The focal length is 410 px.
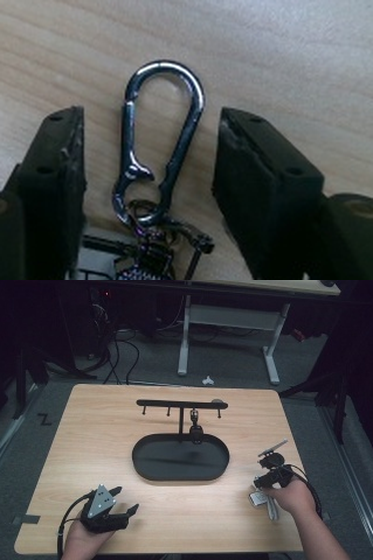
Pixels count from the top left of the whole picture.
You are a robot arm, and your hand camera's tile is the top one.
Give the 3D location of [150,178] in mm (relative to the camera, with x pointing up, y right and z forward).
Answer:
(-11, -11, 114)

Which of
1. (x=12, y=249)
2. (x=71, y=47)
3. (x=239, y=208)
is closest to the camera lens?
(x=12, y=249)

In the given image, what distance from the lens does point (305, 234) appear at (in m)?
0.078

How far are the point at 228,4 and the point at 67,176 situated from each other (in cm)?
7.1

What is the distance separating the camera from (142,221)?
114 millimetres

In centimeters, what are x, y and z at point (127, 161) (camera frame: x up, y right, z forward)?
(-0.6, -1.7, 11.3)

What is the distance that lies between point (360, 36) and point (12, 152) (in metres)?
0.105

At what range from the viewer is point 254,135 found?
86 mm

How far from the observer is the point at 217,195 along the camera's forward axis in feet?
0.381

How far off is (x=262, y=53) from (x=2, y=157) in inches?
3.15

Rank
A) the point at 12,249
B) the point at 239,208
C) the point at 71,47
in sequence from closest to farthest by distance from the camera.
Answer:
the point at 12,249 < the point at 239,208 < the point at 71,47

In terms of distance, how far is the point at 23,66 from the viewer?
109 mm

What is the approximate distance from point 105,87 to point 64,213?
51 mm

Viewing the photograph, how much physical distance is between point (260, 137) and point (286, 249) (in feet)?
0.072

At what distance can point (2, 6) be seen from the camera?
10.7cm

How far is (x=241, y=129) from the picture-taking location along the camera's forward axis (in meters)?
0.089

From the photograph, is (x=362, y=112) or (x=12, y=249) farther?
(x=362, y=112)

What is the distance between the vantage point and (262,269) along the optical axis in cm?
7.9

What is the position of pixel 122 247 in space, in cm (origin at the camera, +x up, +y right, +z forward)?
(-2.8, -1.7, 10.4)

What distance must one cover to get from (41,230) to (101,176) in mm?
45

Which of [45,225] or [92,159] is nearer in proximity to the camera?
[45,225]

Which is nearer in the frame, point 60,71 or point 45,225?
point 45,225

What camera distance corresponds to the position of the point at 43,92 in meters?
0.111
